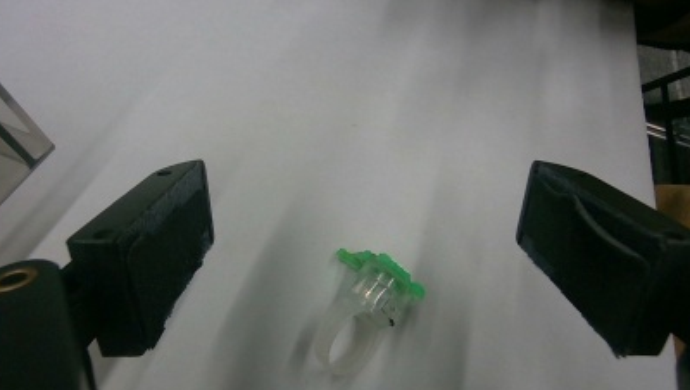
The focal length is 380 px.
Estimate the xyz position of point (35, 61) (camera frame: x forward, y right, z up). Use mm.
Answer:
(154, -130, 56)

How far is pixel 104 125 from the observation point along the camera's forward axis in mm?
141

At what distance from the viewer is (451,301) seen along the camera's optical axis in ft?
0.389

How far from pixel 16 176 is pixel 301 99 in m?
0.098

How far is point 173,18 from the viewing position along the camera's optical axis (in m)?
0.176

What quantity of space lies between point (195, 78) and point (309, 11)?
70 mm

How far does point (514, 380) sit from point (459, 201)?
0.060m

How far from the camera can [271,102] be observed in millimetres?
154

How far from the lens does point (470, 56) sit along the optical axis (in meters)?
0.181

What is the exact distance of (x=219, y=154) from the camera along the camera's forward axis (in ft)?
0.455

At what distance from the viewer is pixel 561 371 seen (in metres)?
0.111

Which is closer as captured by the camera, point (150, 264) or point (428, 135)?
point (150, 264)

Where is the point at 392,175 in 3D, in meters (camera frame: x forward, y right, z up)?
(0.141, 0.018, 0.007)

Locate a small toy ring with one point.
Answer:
[366,304]

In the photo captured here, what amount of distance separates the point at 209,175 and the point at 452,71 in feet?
0.387

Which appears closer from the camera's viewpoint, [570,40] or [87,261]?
[87,261]

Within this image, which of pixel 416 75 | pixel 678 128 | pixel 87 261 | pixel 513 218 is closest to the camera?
pixel 87 261

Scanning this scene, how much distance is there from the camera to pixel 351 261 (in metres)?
0.116
